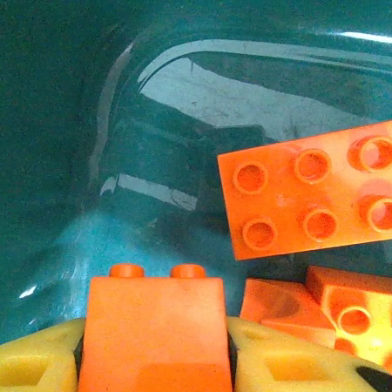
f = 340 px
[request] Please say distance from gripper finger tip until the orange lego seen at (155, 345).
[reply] 2.2cm
